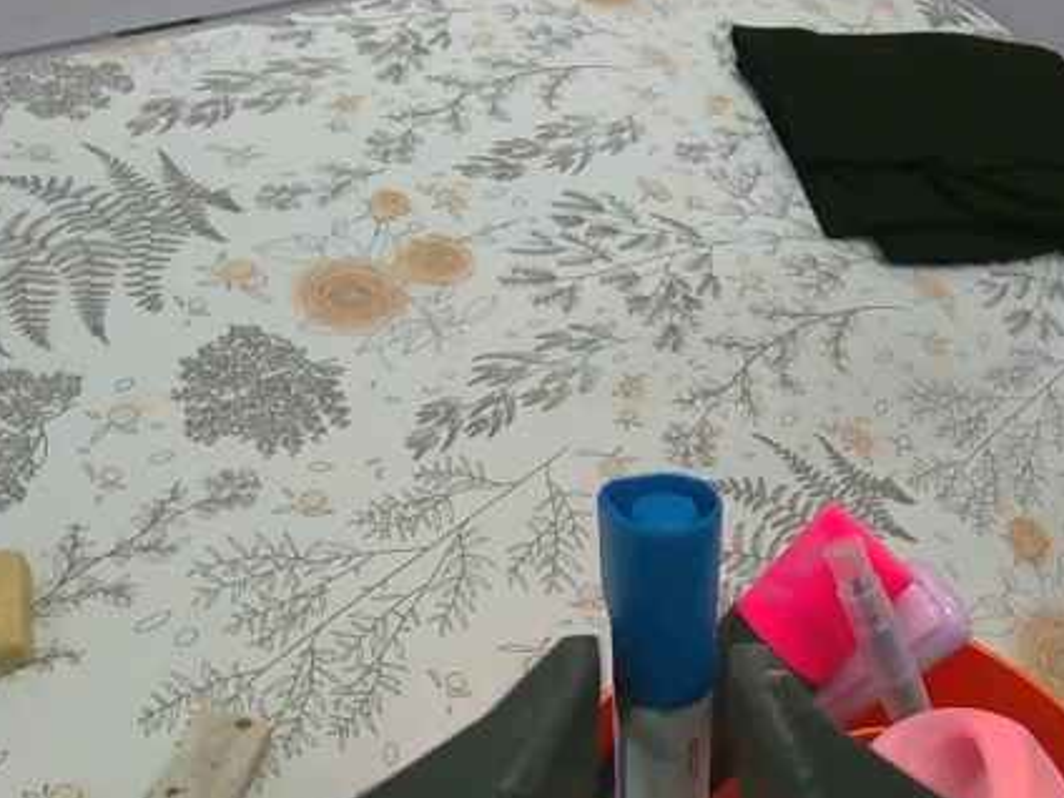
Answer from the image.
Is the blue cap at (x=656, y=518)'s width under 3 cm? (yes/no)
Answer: Yes
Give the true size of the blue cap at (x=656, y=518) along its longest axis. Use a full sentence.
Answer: Judging from the image, the blue cap at (x=656, y=518) is about 33 mm long.
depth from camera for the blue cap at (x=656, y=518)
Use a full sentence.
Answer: From the lens, the blue cap at (x=656, y=518) is about 132 mm away.
